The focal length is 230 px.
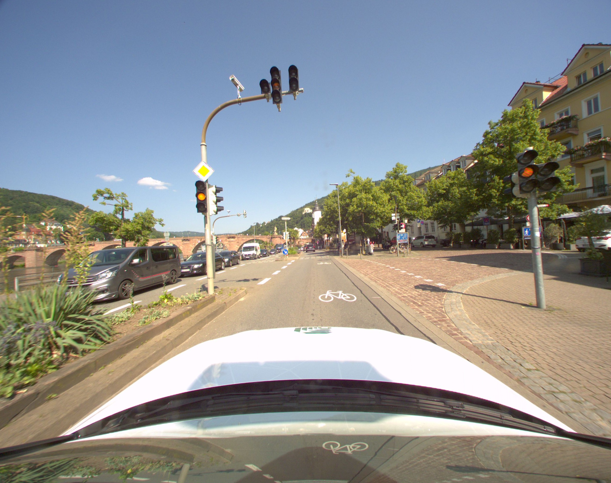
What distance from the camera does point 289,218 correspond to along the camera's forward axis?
2665 cm

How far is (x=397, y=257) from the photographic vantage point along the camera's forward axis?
720 inches

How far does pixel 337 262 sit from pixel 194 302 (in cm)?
1307

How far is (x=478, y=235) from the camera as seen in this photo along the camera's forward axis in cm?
2353

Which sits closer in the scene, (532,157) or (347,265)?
(532,157)

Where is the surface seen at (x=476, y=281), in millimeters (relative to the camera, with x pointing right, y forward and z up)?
(5563, 7609, -1342)

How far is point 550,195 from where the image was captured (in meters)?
19.3

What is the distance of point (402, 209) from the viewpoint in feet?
78.2

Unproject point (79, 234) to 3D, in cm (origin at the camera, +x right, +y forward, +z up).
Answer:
(-335, 333, 8)

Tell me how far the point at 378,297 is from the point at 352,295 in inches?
26.9

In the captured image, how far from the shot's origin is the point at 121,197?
15.5 m

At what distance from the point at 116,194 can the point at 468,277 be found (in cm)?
2057

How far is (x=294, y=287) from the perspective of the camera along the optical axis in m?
7.99

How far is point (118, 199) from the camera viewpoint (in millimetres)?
15490

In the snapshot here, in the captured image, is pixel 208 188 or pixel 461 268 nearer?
pixel 208 188

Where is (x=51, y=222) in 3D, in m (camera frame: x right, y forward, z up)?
(-3.38, 2.99, 0.23)

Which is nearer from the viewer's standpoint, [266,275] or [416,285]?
[416,285]

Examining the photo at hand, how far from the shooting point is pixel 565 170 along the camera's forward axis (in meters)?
18.9

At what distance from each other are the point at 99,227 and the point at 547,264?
85.9ft

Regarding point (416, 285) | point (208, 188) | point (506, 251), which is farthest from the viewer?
point (506, 251)

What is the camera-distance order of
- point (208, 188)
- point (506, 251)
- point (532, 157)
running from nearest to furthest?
point (532, 157) < point (208, 188) < point (506, 251)

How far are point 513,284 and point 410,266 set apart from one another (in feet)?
16.0

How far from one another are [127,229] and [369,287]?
16.0 metres
